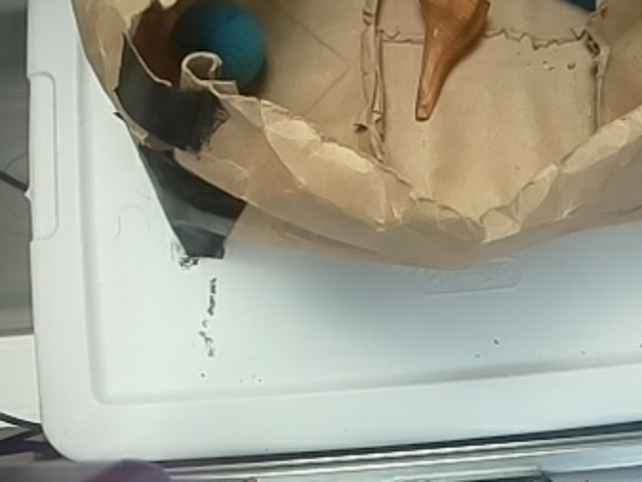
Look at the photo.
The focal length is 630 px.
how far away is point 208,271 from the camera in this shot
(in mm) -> Roughly 300 mm.
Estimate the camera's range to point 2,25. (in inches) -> Roughly 14.3 in.
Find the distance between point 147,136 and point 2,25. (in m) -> Approximately 0.229 m.
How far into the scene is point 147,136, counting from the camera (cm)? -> I'd estimate 19.2 cm.
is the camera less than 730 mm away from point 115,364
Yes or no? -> yes
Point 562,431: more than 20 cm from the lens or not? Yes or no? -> yes
